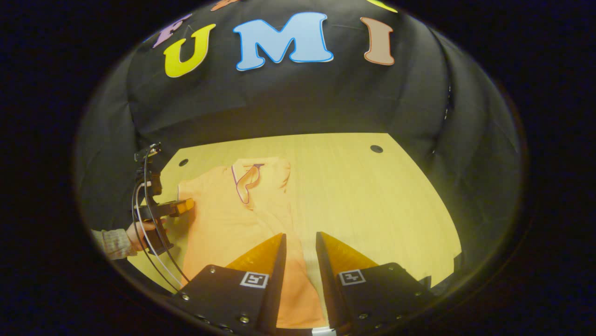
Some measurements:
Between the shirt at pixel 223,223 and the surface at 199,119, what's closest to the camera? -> the shirt at pixel 223,223
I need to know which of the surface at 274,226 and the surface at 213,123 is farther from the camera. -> the surface at 213,123
